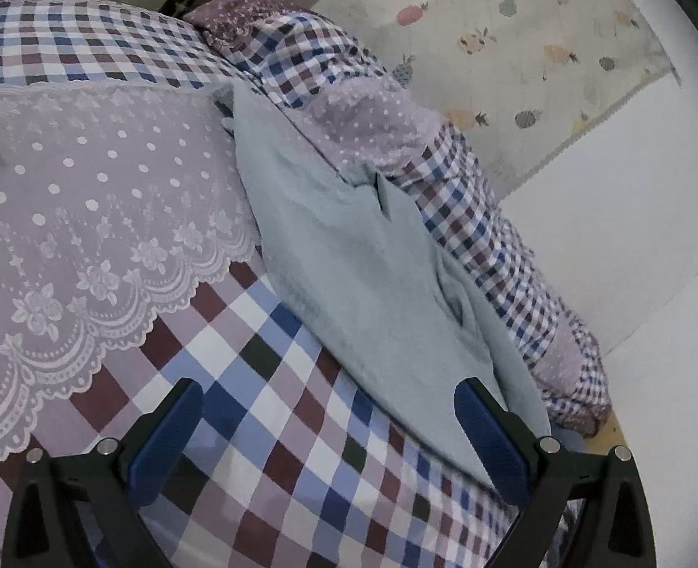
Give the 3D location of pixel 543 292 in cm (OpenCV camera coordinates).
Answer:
(58.5, 2.1, 77.0)

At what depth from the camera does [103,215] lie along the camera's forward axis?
0.133 metres

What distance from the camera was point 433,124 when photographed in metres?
0.602

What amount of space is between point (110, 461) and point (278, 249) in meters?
0.222

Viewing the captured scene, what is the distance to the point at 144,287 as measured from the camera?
139 millimetres

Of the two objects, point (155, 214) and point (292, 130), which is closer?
point (155, 214)

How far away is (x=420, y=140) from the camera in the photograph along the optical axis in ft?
1.837

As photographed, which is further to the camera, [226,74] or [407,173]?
[407,173]

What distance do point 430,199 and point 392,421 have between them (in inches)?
19.37

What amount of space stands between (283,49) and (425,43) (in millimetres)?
724

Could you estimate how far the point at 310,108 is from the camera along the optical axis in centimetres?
53.0

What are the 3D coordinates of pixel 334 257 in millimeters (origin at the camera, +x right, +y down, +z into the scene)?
(-16, -29, 331)

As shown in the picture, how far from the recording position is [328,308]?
26.5 centimetres

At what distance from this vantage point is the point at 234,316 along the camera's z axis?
0.183 metres

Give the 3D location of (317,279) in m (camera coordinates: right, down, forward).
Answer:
(-0.029, -0.004, 0.278)

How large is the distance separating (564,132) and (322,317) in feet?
4.139

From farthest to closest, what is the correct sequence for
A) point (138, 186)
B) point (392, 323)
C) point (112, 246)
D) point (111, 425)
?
1. point (392, 323)
2. point (138, 186)
3. point (112, 246)
4. point (111, 425)

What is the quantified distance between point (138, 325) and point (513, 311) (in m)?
0.786

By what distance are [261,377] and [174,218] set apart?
0.412 feet

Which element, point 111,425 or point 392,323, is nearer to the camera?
point 111,425

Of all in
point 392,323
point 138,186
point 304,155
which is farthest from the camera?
point 304,155

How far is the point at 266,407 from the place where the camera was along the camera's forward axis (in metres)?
0.162

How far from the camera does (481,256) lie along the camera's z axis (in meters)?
0.663
